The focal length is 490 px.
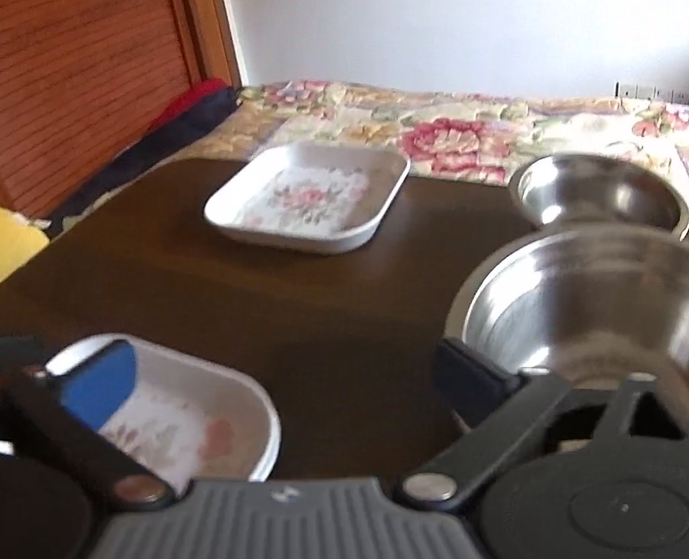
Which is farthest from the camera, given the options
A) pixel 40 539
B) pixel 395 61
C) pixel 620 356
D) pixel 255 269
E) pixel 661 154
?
pixel 395 61

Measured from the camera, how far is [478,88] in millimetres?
1980

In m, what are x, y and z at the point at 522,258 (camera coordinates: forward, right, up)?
(0.231, 0.088, 0.009)

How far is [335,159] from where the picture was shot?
0.45 m

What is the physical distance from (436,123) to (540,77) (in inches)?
40.05

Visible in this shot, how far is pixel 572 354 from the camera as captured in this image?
24.5cm

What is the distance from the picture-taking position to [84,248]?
39.6 cm

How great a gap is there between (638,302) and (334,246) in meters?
0.20

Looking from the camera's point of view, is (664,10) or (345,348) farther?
(664,10)

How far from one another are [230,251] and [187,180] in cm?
15.9

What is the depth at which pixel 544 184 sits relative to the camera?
13.14 inches

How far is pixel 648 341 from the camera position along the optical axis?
23.2cm

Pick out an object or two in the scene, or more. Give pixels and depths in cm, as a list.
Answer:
- big steel bowl [638, 325]: 23.3 cm

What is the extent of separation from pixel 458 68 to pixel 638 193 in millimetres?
1876

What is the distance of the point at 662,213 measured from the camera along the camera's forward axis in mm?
289

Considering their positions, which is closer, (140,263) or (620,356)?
(620,356)

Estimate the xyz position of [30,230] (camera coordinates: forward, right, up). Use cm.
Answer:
(63.8, -47.8, 6.4)

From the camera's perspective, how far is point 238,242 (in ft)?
1.23
